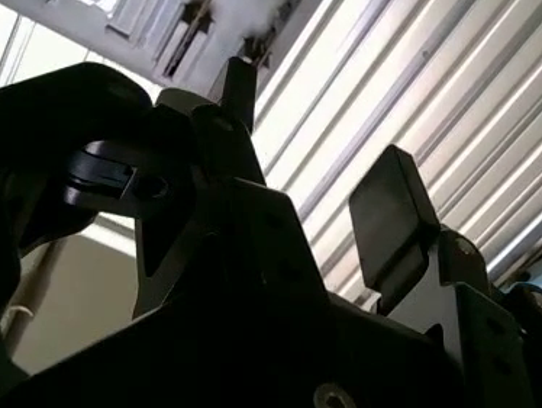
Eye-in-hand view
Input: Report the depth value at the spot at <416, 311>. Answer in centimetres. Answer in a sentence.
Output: From where the picture was taken, the spot at <416, 311> is about 10.9 cm away.
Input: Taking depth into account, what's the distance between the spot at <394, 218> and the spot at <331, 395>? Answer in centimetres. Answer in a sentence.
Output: The direct distance between the spot at <394, 218> and the spot at <331, 395> works out to 7.5 cm.
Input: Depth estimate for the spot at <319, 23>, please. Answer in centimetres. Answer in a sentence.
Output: Relative to the camera, the spot at <319, 23> sits at a depth of 30.1 cm.
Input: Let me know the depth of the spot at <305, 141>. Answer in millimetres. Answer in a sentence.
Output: From where the picture was taken, the spot at <305, 141> is about 345 mm away.
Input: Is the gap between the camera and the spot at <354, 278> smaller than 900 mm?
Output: yes
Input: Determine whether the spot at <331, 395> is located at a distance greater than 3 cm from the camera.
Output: yes
